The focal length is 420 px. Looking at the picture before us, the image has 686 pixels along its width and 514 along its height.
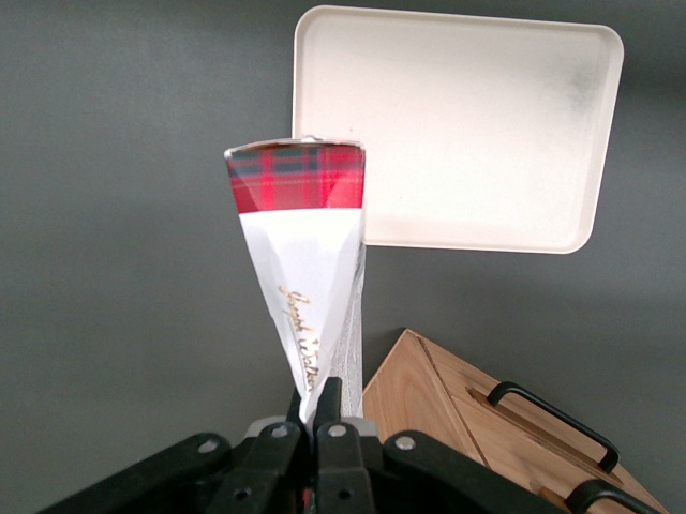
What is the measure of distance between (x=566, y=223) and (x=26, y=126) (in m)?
0.66

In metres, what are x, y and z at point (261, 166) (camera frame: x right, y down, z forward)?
(-0.028, -0.031, 0.136)

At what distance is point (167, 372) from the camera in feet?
1.82

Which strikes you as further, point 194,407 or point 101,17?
point 194,407

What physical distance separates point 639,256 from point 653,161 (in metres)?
0.12

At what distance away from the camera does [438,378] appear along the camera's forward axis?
417mm

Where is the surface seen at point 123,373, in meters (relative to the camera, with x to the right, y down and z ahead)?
(-0.298, 0.149, 0.555)

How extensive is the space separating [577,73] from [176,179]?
492 mm

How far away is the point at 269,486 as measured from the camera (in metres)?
0.09

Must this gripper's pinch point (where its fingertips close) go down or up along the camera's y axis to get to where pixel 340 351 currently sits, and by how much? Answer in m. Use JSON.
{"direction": "up", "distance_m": 0.020}

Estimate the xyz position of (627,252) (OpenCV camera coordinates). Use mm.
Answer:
(366, -14, 537)

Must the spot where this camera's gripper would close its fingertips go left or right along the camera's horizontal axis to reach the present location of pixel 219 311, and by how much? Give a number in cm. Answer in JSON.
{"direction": "left", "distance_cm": 15.3}

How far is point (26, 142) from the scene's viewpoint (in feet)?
1.59

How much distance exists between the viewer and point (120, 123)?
48.3 cm

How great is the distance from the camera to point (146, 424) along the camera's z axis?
57.3 cm

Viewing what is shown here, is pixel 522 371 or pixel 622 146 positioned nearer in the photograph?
pixel 622 146

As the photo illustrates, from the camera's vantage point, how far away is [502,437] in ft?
1.20

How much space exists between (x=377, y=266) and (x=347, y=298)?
393 mm

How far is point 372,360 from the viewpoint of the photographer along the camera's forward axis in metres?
0.56

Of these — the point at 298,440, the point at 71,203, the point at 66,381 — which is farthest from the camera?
the point at 66,381

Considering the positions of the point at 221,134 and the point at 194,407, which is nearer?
the point at 221,134

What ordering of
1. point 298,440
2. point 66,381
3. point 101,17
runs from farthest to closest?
point 66,381, point 101,17, point 298,440

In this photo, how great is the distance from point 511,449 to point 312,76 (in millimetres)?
433

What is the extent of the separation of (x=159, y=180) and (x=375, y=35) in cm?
30.5

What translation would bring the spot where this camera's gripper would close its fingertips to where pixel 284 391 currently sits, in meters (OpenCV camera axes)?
(-0.072, 0.124, 0.404)

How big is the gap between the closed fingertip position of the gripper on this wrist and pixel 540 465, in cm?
29.4

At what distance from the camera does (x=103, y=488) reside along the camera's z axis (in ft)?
0.31
